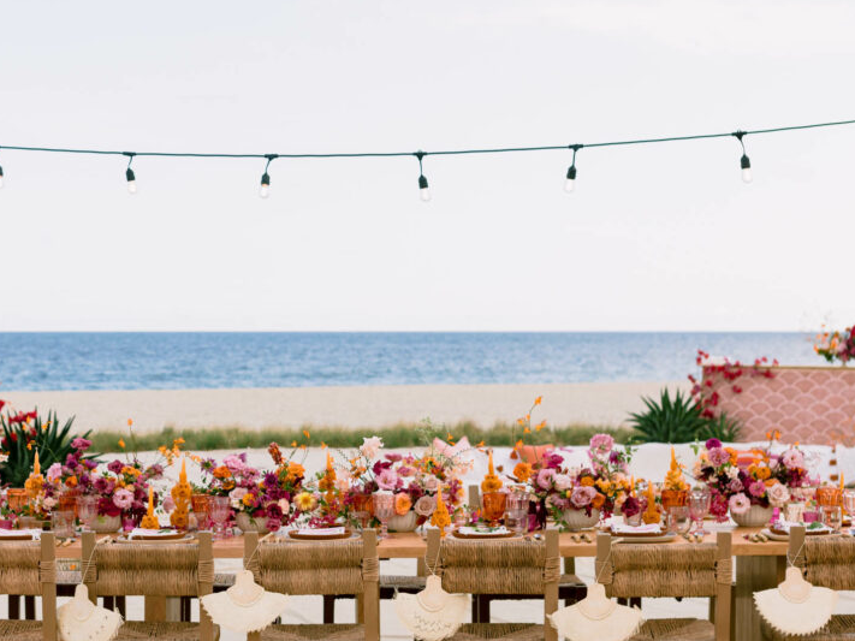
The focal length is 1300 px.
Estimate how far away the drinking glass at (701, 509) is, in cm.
477.7
